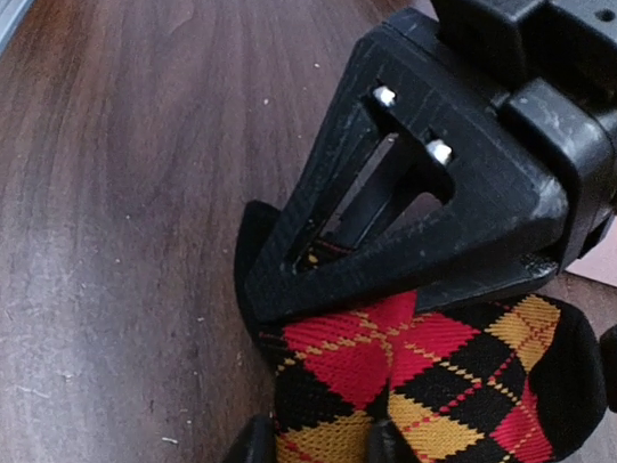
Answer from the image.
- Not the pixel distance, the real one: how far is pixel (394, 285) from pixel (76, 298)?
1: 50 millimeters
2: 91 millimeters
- 2
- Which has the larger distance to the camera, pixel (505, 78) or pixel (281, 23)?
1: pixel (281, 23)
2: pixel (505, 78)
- 1
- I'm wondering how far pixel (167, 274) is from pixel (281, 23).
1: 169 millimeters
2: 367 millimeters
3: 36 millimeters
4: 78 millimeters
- 1
